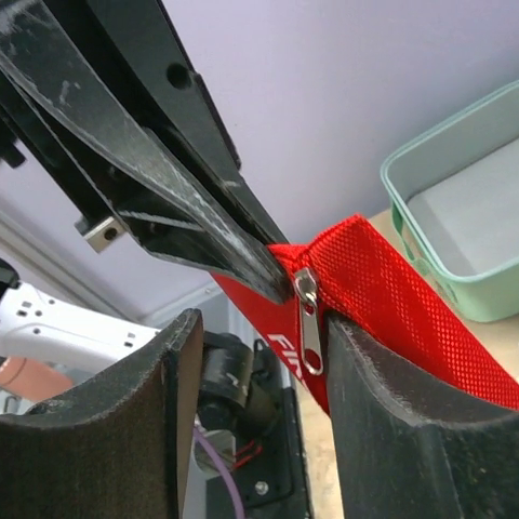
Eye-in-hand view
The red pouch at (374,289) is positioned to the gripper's right.
